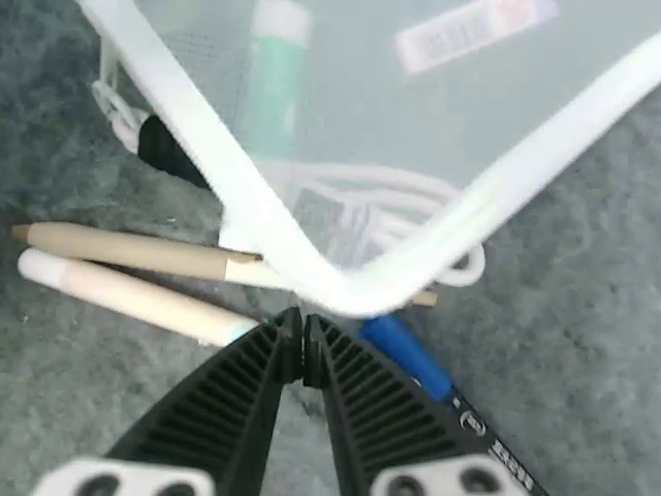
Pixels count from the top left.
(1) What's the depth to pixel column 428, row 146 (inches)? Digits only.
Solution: 6.7
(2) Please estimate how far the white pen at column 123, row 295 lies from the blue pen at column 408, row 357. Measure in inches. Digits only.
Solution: 4.0
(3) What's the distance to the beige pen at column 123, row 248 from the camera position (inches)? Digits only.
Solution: 6.3
